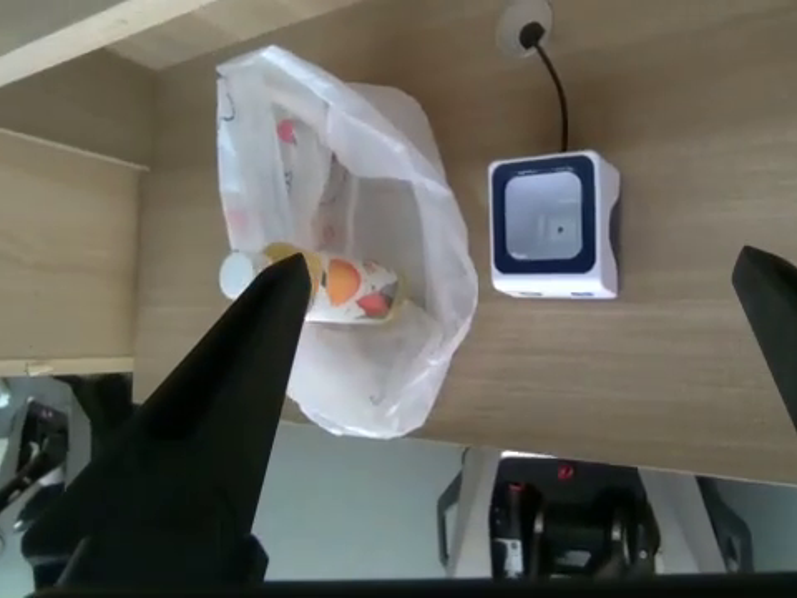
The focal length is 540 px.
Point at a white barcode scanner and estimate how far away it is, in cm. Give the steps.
Position in the image: (553, 225)
Edges: (553, 155), (553, 296)
Size in the image = 296 - 155 = 141 px
True size: about 10.9 cm
Depth = focal length * true size / size in the image = 540 * 10.9 / 141 = 41.7 cm
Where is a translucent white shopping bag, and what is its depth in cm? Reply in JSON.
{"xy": [382, 183], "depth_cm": 55.1}
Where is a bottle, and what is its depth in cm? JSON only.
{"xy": [346, 286], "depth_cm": 49.1}
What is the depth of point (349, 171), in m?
0.558
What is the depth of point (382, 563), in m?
1.346
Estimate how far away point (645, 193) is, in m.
0.441
